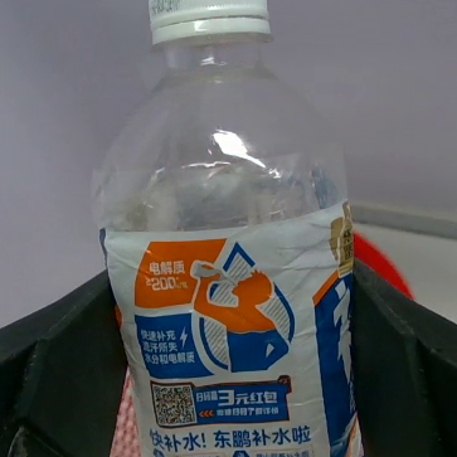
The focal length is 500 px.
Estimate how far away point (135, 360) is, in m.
0.116
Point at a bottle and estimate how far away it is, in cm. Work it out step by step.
Position in the image: (222, 209)
Endpoints: (104, 251), (350, 227)
Span in pixels = sqrt((350 - 104)^2 + (251 - 227)^2) = 247 px
Real span: about 5.7 cm
Distance = focal length * real span / span in pixels = 500 * 5.7 / 247 = 11.5 cm
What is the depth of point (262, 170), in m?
0.111
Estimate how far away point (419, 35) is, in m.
0.462
